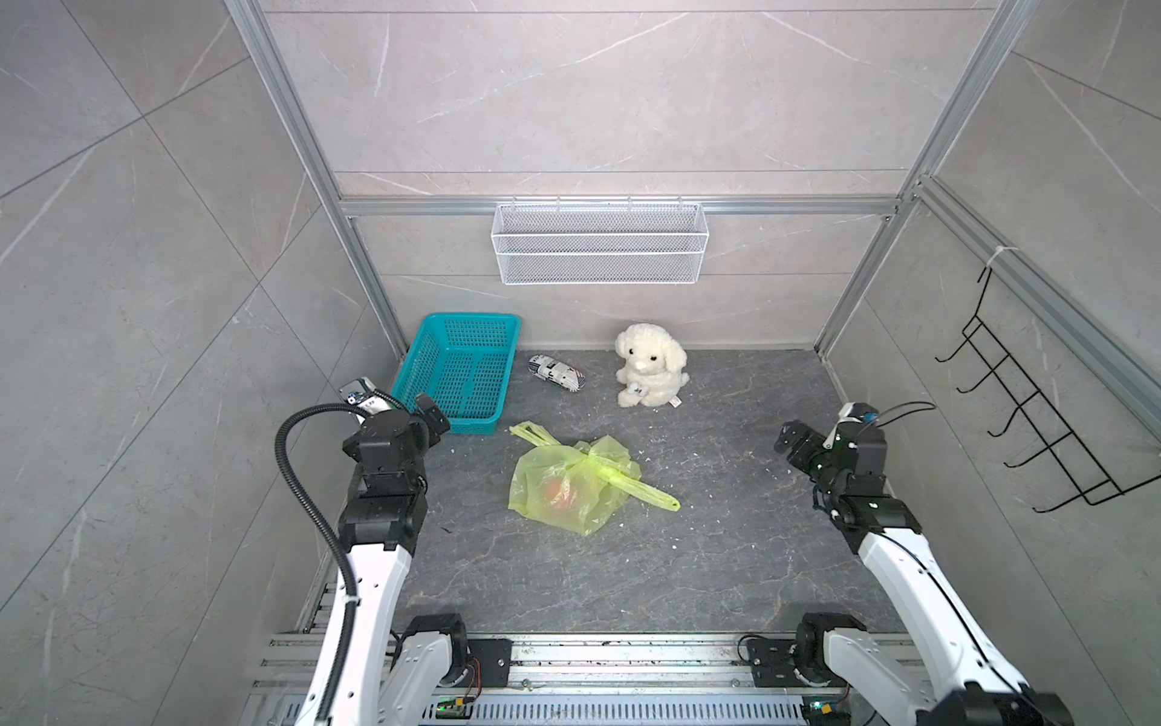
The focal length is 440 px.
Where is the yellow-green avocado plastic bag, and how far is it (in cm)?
(569, 489), 79.4 cm
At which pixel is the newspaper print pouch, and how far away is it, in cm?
(560, 374), 112.5 cm
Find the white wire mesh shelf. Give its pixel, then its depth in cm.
(530, 249), 90.1 cm
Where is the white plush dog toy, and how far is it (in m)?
(654, 364), 0.969 m
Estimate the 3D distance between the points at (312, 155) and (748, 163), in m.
0.85
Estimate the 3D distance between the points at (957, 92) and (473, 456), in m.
1.17
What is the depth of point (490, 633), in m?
0.79
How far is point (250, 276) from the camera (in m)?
0.72
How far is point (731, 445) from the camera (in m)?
1.04
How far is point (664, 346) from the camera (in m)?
0.96
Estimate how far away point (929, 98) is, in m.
0.80
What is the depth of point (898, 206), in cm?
92.9
